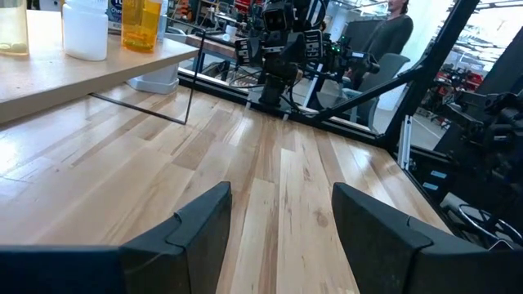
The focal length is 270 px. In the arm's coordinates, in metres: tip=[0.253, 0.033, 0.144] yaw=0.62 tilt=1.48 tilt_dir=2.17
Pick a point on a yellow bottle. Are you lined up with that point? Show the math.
Yellow bottle: at (133, 24)
Where the gripper would land, going straight down: below the picture
Gap right in the picture: about -0.175 m
Gap up in the picture: about 0.248 m
Picture right, in the arm's axes = (cos(yaw), sin(yaw)) = (cos(0.62), sin(0.62)) = (0.814, 0.581)
Picture up, in the arm's axes = (-sin(yaw), cos(yaw)) = (-0.581, 0.814)
Move = gap right * picture right + gap up * picture up = -0.175 * (0.814, 0.581) + 0.248 * (-0.581, 0.814) = (-0.287, 0.100) m
Goal = tip + move = (0.253, 0.033) + (-0.287, 0.100) = (-0.034, 0.133) m
Length of the move = sqrt((-0.287)^2 + 0.100^2) = 0.304 m
Lined up (within 0.02 m)? 0.304 >= 0.02, so no
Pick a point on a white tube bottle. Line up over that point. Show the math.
White tube bottle: at (86, 23)
Where the gripper would land, going straight down: below the picture
Gap right in the picture: about -0.173 m
Gap up in the picture: about 0.154 m
Picture right, in the arm's axes = (cos(yaw), sin(yaw)) = (cos(0.62), sin(0.62)) = (0.814, 0.581)
Picture up, in the arm's axes = (-sin(yaw), cos(yaw)) = (-0.581, 0.814)
Move = gap right * picture right + gap up * picture up = -0.173 * (0.814, 0.581) + 0.154 * (-0.581, 0.814) = (-0.230, 0.025) m
Goal = tip + move = (0.253, 0.033) + (-0.230, 0.025) = (0.023, 0.058) m
Length of the move = sqrt((-0.230)^2 + 0.025^2) = 0.231 m
Lined up before the move (within 0.02 m)? 0.231 >= 0.02, so no
